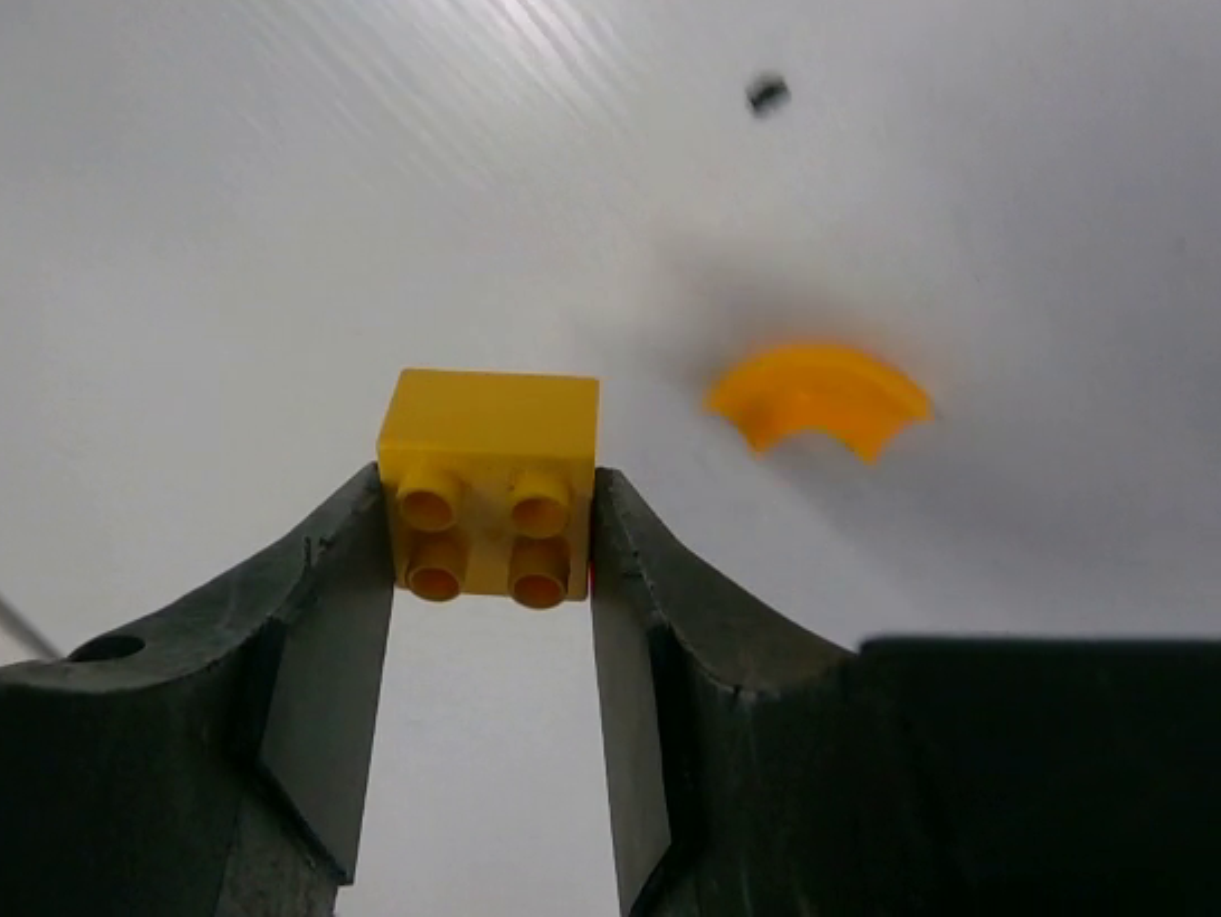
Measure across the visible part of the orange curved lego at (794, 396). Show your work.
Actual span ≈ 4.2 cm
Endpoints: (713, 388), (931, 410)
Span in the image = √((931 − 713)² + (410 − 388)²) = 219 px
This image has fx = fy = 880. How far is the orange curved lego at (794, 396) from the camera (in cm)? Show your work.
Distance = focal length × actual span ÷ span in the image = 880 × 4.2 ÷ 219 = 16.9 cm
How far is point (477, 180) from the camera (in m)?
0.188
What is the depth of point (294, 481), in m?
0.255
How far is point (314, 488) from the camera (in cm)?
25.3
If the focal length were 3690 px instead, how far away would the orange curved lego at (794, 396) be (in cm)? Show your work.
Distance = focal length × actual span ÷ span in the image = 3690 × 4.2 ÷ 219 = 70.8 cm
